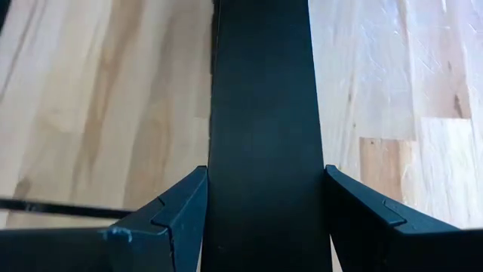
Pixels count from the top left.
Q: What is the distance between the camera and the black strip located at [267, 235]?
A. 0.086 meters
B. 0.127 meters
A: A
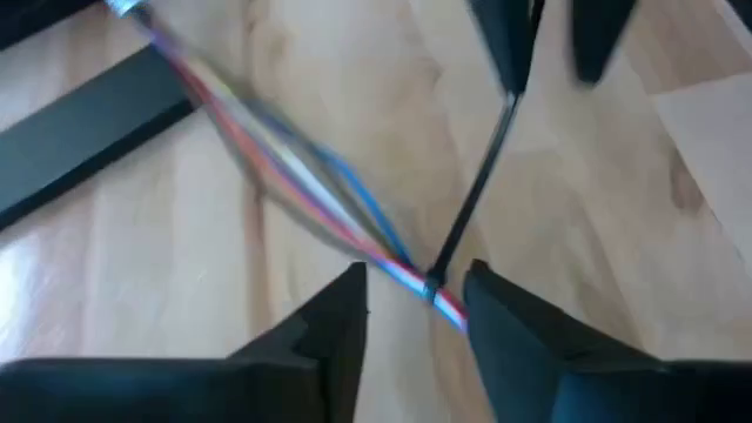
Q: What is the distance between the camera and the black strip located at [85, 131]?
A. 0.195 meters
B. 0.374 meters
A: A
